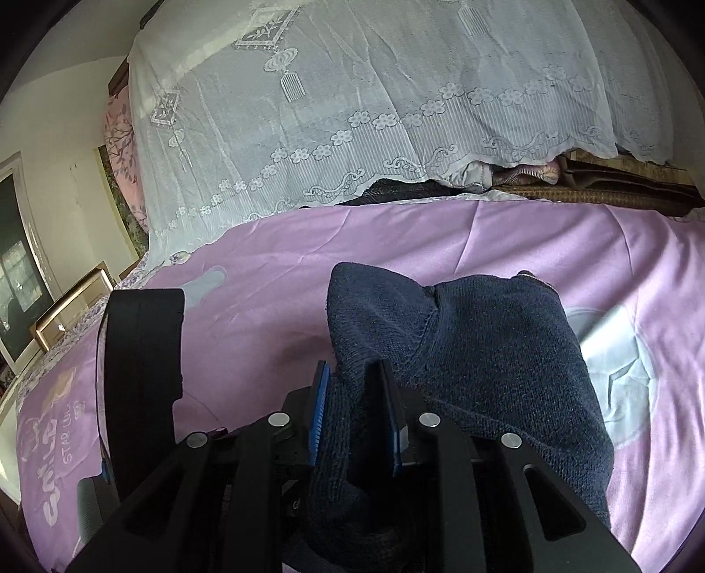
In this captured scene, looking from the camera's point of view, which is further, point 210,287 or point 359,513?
point 210,287

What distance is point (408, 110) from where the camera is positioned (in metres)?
0.470

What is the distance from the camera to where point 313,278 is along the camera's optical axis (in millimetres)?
367

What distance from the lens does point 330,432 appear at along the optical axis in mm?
97

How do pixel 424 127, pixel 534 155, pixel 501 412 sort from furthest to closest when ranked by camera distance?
pixel 424 127 > pixel 534 155 > pixel 501 412

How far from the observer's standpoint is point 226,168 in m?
0.669

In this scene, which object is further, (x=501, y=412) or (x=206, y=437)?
(x=501, y=412)

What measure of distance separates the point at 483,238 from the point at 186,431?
41.4 centimetres

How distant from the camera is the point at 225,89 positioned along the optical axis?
1.704 ft

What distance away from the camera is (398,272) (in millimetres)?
330

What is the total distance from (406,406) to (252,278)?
0.379 m

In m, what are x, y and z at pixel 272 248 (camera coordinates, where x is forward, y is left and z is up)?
(0.492, 0.157, 0.097)

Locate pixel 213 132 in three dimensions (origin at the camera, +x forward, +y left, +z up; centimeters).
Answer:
(60.6, 41.8, 49.4)

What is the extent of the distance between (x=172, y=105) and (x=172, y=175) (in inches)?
10.12

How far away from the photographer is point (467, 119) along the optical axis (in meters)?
0.424

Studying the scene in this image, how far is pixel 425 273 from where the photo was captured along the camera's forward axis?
31.5 cm

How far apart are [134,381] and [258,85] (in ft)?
2.479
